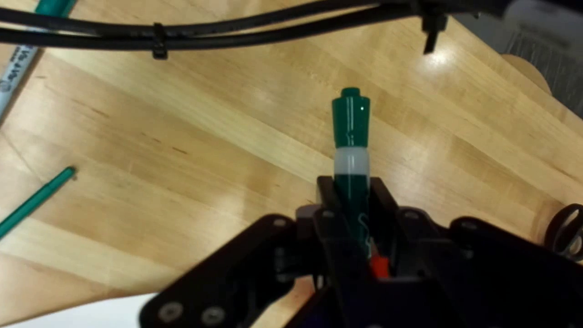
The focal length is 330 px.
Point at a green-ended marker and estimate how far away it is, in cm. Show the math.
Location: (351, 106)
Edge pixels: (334, 172), (369, 172)
Size in the image = 369 - 334 = 35 px
True size ≈ 1.6 cm
Depth = focal length · true size / size in the image = 330 · 1.6 / 35 = 15.1 cm
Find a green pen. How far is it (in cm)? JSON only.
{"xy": [51, 187], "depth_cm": 22.5}
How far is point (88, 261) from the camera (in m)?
0.241
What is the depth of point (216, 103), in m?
0.260
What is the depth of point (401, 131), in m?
0.314
